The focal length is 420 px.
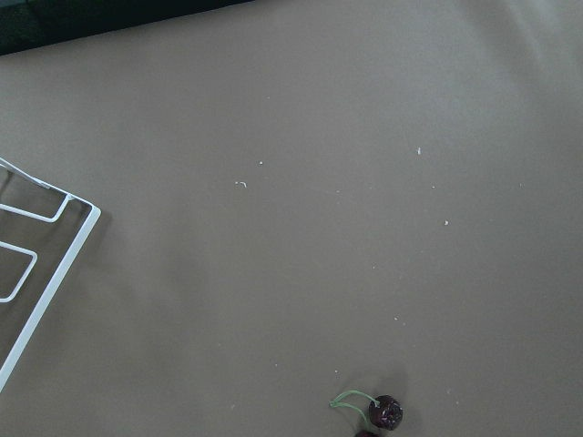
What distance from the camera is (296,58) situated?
419mm

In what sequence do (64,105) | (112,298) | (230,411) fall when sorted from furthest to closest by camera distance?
(64,105)
(112,298)
(230,411)

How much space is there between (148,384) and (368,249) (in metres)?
0.21

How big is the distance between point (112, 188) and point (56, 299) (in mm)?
106

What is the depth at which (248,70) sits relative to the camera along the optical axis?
0.41 meters

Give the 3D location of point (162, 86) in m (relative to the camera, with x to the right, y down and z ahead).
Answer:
(-0.125, -0.130, 0.409)

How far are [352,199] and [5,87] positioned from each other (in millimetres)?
350

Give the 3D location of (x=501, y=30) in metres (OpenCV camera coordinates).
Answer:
(0.213, -0.194, 0.430)

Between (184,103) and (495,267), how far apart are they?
31.9 centimetres

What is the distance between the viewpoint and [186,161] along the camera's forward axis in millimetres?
389

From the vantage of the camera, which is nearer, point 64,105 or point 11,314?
point 11,314

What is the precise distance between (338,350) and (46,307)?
0.24 m

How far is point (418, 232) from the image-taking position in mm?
373

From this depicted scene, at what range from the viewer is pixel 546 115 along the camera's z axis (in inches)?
15.93

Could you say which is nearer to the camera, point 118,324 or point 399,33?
point 118,324

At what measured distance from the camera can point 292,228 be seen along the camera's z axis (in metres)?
0.37

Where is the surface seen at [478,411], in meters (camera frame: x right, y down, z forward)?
(0.148, 0.151, 0.335)

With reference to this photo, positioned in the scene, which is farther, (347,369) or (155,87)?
(155,87)

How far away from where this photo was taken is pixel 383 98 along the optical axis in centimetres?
40.8

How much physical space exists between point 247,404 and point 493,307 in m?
0.22

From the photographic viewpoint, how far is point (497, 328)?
352 millimetres

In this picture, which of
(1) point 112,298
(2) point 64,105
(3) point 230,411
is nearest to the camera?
(3) point 230,411

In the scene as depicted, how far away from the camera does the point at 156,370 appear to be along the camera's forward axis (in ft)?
1.12
